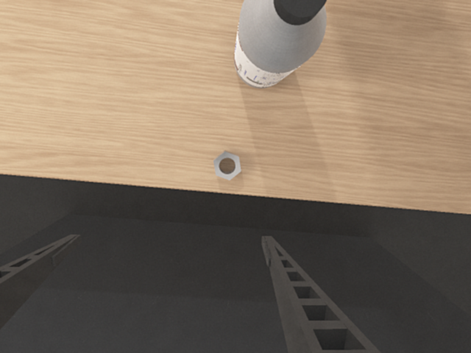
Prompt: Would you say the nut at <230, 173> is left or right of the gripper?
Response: It's right for the nut at <230, 173>.

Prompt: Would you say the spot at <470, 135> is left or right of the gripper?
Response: It's right for the spot at <470, 135>.

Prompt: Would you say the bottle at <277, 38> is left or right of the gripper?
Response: It's right for the bottle at <277, 38>.

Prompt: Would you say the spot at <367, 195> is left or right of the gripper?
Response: It's right for the spot at <367, 195>.

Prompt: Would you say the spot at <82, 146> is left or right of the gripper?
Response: It's left for the spot at <82, 146>.

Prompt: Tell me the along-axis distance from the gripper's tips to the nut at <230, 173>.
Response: 19.9 centimeters ahead.

